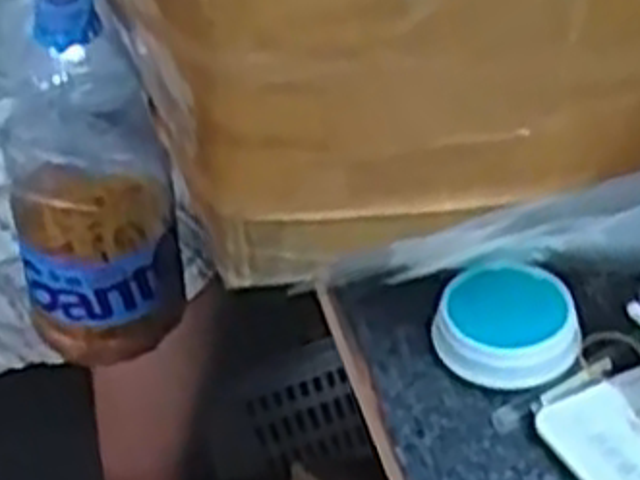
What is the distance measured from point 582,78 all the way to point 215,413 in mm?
762

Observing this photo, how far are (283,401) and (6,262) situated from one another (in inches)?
13.73

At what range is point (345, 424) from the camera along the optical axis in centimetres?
128.9

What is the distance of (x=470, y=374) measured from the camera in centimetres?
53.3

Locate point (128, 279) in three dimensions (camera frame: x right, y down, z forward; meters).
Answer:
(-0.113, 0.023, 0.760)

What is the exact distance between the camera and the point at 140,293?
0.769 metres

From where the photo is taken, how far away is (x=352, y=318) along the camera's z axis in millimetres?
571

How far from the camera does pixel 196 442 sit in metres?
1.239

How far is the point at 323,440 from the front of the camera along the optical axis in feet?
4.228

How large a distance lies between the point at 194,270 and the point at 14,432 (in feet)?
1.280

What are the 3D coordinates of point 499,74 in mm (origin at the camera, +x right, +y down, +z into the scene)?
(75, -69, 523)

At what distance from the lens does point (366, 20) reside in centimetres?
51.1

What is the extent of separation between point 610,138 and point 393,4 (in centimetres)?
12.0

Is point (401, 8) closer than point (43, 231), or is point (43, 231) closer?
point (401, 8)

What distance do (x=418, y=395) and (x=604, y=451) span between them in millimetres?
80

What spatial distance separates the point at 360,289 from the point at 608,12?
0.550 ft

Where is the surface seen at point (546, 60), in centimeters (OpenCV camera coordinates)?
(9.4, -7.4, 52.2)

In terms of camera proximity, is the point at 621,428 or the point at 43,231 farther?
the point at 43,231

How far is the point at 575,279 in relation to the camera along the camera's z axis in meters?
0.585

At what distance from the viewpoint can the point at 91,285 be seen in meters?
0.761
